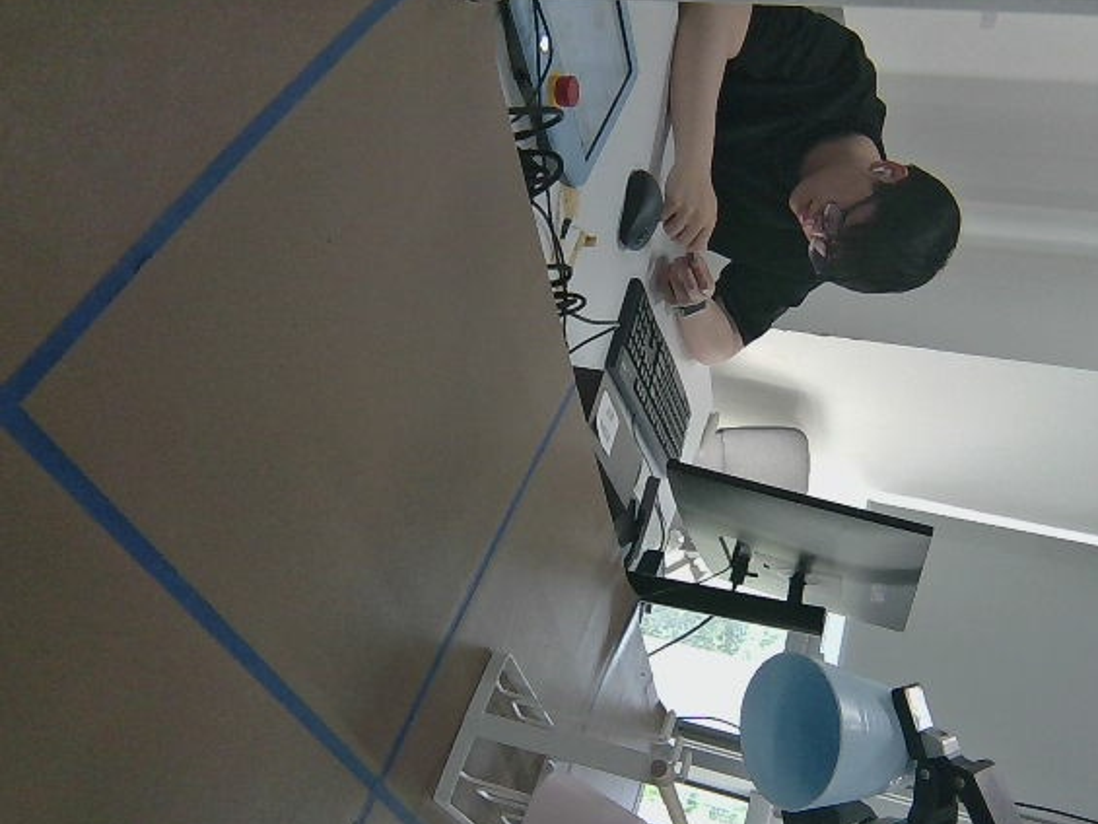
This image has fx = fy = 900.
Question: If this photo were rotated 180 degrees, which side of the blue cup would the mouse be on: right or left?
Answer: right

Question: To nest the blue cup onto the mouse, which horizontal direction must the blue cup move as the camera sees it: right or left?
Answer: left

Question: Rejecting the object shown higher in the frame, which of the mouse or the blue cup would be chosen?
Answer: the blue cup

Question: Suppose you skip the blue cup except when it is farther from the camera than the mouse. Do you skip the blue cup?
Answer: yes

